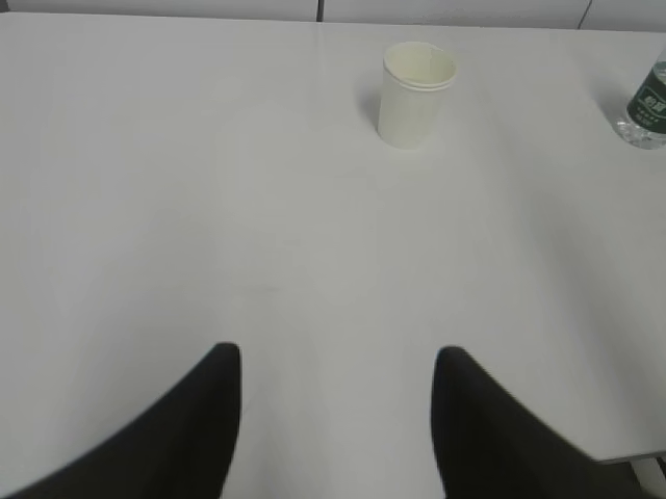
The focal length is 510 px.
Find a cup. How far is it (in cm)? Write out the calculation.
Position in the image: (419, 70)
Edges: (412, 148), (422, 42)
Apparent size = √((422 - 412)² + (148 - 42)²) = 106 px
Physical size ≈ 10.3 cm
Depth = focal length × physical size / apparent size = 510 × 10.3 / 106 = 49.6 cm
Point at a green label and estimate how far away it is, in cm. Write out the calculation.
Position in the image: (646, 108)
Edges: (646, 77), (646, 128)
Apparent size = 128 - 77 = 51 px
Physical size ≈ 5.3 cm
Depth = focal length × physical size / apparent size = 510 × 5.3 / 51 = 53.0 cm
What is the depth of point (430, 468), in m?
0.335
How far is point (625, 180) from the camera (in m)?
0.537
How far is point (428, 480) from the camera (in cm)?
33.0
